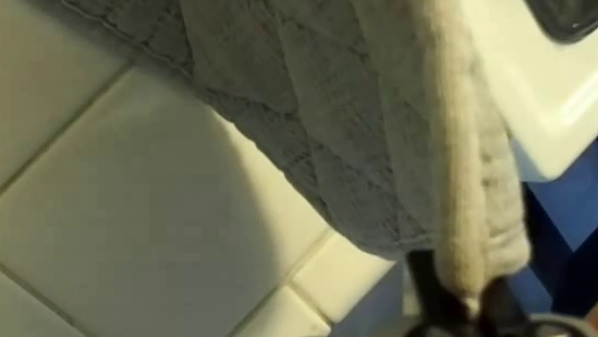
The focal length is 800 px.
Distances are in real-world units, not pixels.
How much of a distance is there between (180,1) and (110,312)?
126 mm

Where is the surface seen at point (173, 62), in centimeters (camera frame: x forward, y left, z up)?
(29.3, 4.6, 3.8)

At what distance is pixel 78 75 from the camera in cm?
29.2

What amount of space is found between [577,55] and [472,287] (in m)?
0.27

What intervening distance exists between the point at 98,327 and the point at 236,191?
7.7 cm

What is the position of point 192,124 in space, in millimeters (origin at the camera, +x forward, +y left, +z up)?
(314, 42, 17)

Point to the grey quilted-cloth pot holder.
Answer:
(272, 3)

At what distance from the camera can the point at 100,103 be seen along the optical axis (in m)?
0.30

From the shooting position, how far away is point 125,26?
282 mm

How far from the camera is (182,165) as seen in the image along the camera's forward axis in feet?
1.04

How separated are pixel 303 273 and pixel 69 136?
0.380 ft

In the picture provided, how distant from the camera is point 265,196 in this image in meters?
0.33

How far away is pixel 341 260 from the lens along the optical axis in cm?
35.4

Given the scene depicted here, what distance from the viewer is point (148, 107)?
1.001 ft

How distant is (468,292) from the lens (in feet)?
0.47
